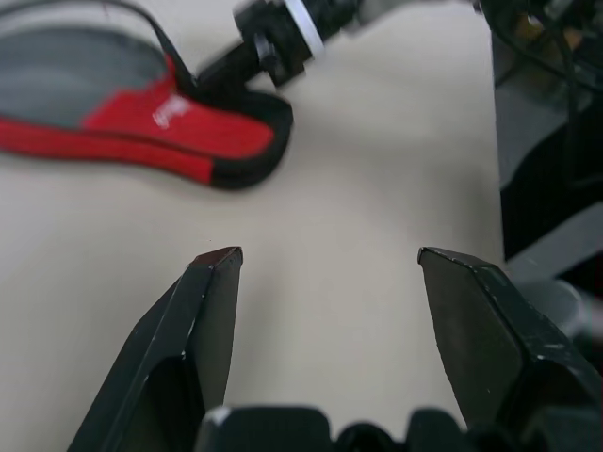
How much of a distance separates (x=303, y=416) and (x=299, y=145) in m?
0.25

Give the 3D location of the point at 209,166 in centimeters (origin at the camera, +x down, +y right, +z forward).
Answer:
(-4.0, -5.6, 23.2)

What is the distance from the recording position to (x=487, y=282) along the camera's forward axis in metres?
0.07

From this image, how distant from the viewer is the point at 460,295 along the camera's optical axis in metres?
0.08

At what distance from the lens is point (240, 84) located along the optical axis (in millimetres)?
280

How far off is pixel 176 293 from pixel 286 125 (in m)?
0.22

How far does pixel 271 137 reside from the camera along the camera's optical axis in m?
0.26

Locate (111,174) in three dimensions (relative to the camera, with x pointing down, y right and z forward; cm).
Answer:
(-3.6, -12.3, 24.5)

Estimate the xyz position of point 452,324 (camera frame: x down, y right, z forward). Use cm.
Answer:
(2.1, 3.4, 8.3)

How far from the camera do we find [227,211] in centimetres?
24.1

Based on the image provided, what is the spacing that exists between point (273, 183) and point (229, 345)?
7.48 inches

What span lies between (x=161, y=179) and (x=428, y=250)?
0.650ft

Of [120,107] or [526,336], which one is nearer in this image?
[526,336]

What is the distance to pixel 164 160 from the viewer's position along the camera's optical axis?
236 millimetres

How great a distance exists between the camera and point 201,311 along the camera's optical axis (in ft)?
0.22

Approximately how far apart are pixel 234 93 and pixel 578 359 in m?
0.27

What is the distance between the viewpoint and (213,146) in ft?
0.79

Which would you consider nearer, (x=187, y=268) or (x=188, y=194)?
(x=187, y=268)

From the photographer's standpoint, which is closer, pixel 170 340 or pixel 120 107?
pixel 170 340

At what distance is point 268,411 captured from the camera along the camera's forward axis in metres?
0.06

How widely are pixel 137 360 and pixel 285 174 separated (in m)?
0.22
